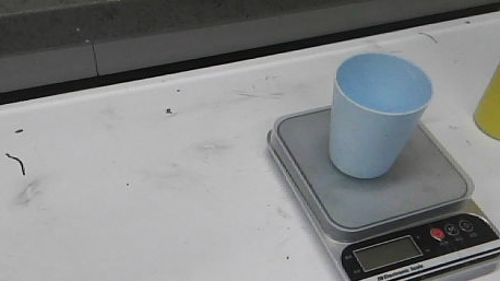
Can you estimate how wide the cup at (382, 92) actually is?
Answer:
Approximately 7 centimetres.
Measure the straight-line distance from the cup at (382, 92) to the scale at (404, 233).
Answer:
That's roughly 12 centimetres.
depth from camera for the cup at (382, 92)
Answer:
I'd say 45 centimetres.
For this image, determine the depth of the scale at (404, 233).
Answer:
Estimated at 45 centimetres.
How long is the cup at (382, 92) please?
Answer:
Around 10 centimetres, longest side.
